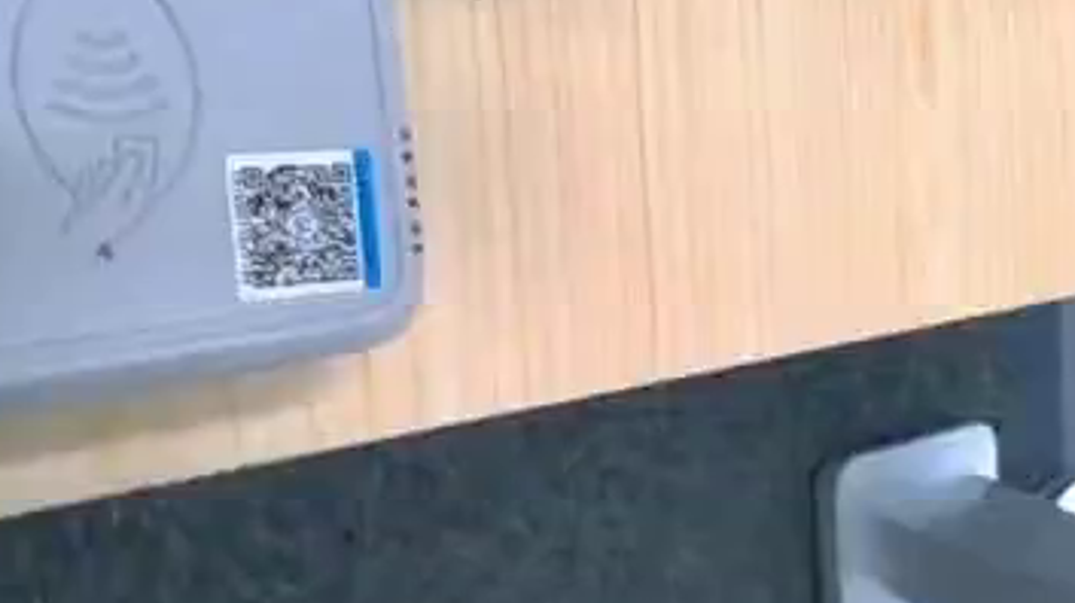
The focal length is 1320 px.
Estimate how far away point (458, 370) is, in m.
0.258
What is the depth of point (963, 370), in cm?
156.7
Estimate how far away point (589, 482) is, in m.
1.250
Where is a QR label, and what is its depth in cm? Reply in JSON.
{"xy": [293, 190], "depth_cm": 20.3}
